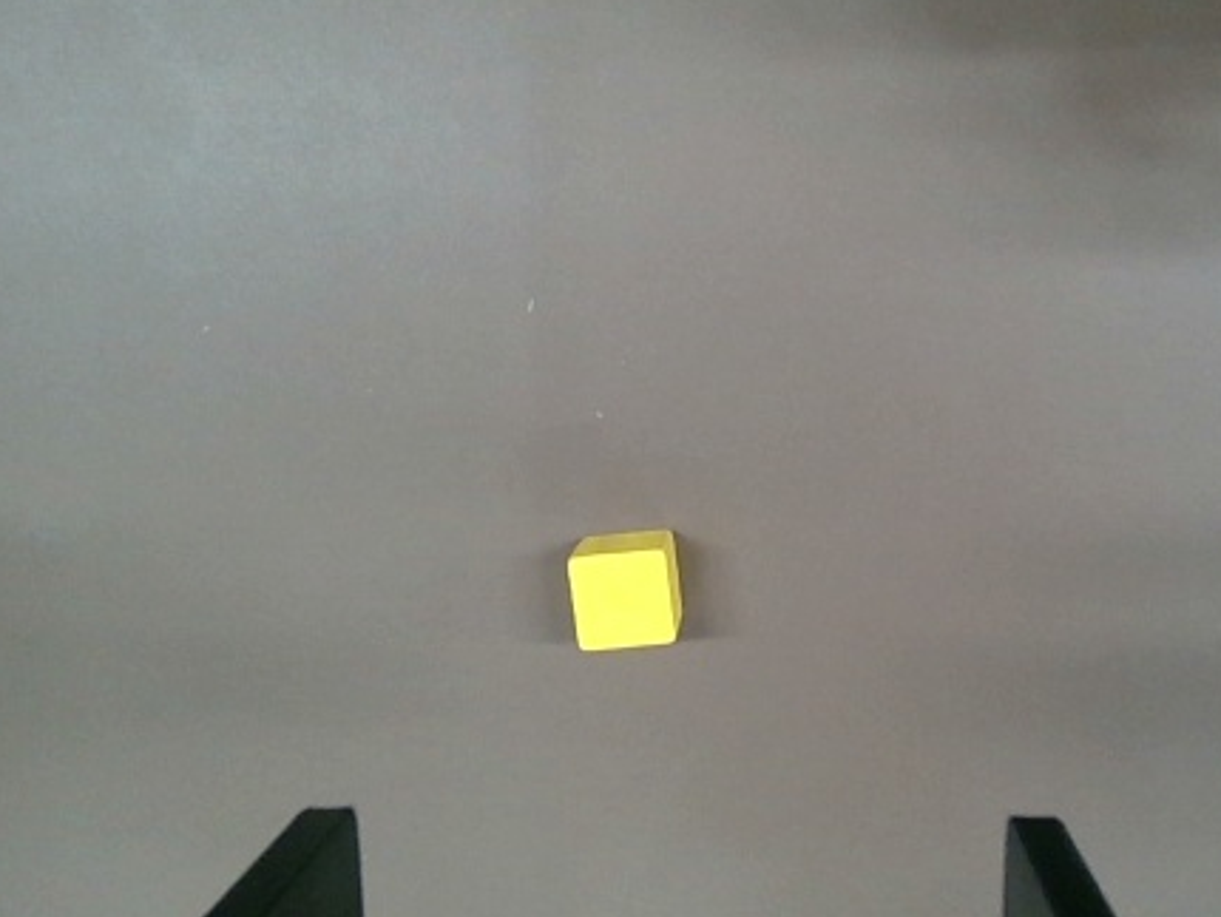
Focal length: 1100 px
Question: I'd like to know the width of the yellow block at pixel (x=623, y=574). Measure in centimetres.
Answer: 5.3 centimetres

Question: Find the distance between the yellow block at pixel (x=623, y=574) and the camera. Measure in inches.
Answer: 21.3 inches

